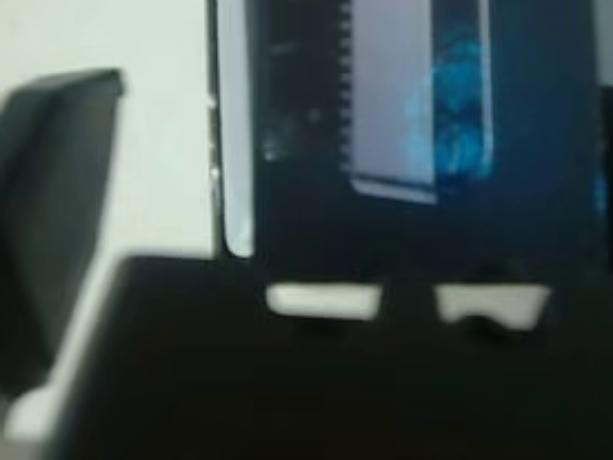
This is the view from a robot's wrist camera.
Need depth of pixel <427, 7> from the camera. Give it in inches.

About 3.8 inches.

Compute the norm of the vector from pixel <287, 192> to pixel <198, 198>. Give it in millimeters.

About 73 millimeters.

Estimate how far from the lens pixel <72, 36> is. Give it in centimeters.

About 21.2 centimeters.

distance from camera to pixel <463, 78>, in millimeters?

About 96 millimeters.

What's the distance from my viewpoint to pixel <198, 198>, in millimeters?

About 172 millimeters.

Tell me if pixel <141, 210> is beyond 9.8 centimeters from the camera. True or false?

True.

